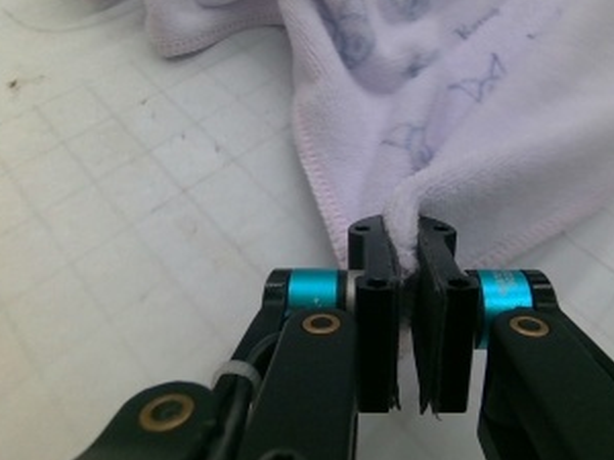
The point at [383, 456] has a depth from the camera of 11 cm.
The point at [500, 156] has a depth from the camera of 13 cm.
The point at [267, 211] has a depth from the camera of 15 cm.
The point at [203, 115] has a depth from the camera of 17 cm.
